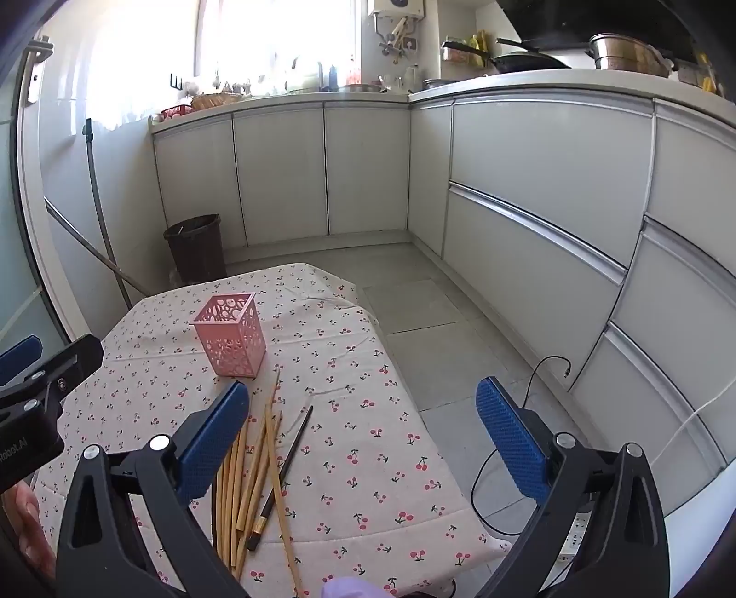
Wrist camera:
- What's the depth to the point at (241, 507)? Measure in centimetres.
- 21.6cm.
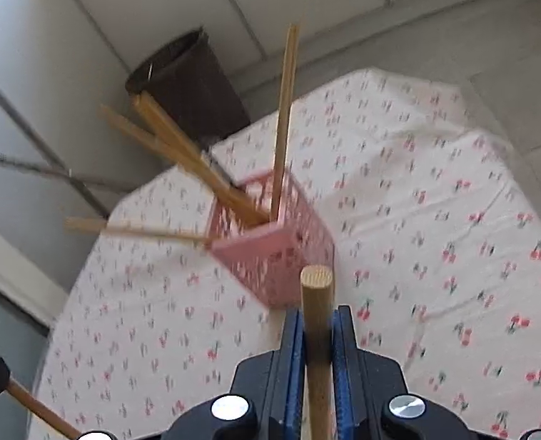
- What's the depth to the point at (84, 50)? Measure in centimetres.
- 112.0cm.
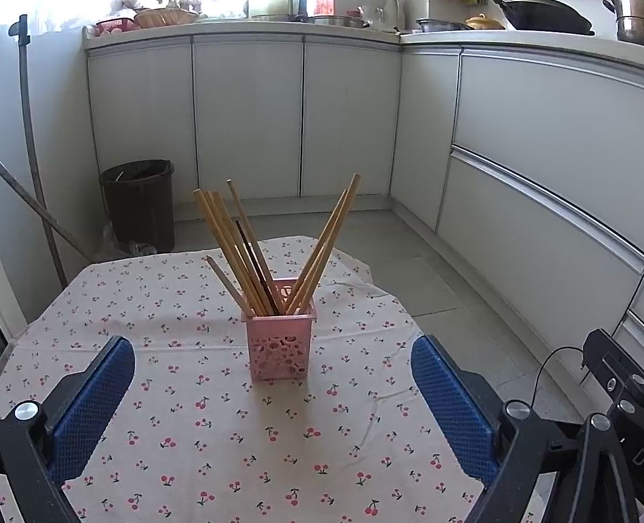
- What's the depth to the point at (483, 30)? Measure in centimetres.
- 71.1cm.
